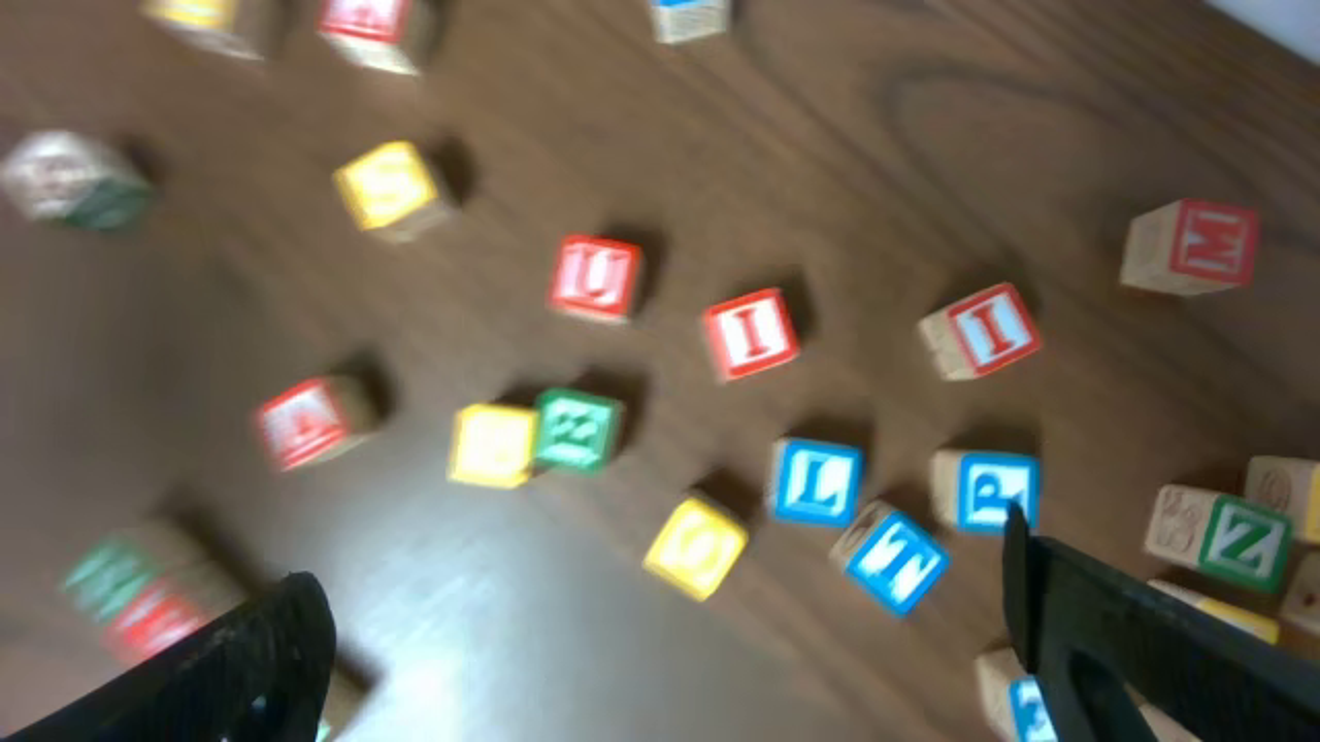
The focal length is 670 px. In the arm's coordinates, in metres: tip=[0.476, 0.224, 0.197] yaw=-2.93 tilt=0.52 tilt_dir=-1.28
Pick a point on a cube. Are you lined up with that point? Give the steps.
Cube: pixel (749, 326)
Where the gripper would land: (676, 487)
Gap right in the image ≈ 0.030 m
Gap up in the image ≈ 0.066 m
Image right, in the arm's axes = (cos(yaw), sin(yaw)) = (cos(-2.93), sin(-2.93)) = (-0.978, -0.210)
Image up, in the arm's axes = (-sin(yaw), cos(yaw)) = (0.210, -0.978)
Move = gap right × image right + gap up × image up = 0.030 × (-0.978, -0.210) + 0.066 × (0.210, -0.978) = (-0.015, -0.071) m
Target = tip + move = (0.476, 0.224) + (-0.015, -0.071) = (0.461, 0.153) m
Distance to move = √((-0.015)² + (-0.071)²) = 0.073 m
Lined up (within 0.02 m)? 0.073 ≥ 0.02, so no
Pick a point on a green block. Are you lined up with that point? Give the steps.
Green block: pixel (580, 415)
Where the gripper would land: (676, 487)
Gap right in the image ≈ -0.038 m
Gap up in the image ≈ 0.032 m
Image right, in the arm's axes = (cos(yaw), sin(yaw)) = (cos(-2.93), sin(-2.93)) = (-0.978, -0.210)
Image up, in the arm's axes = (-sin(yaw), cos(yaw)) = (0.210, -0.978)
Move = gap right × image right + gap up × image up = -0.038 × (-0.978, -0.210) + 0.032 × (0.210, -0.978) = (0.044, -0.023) m
Target = tip + move = (0.476, 0.224) + (0.044, -0.023) = (0.520, 0.201) m
Distance to move = √(0.044² + (-0.023)²) = 0.050 m
Lined up (within 0.02 m)? 0.050 ≥ 0.02, so no
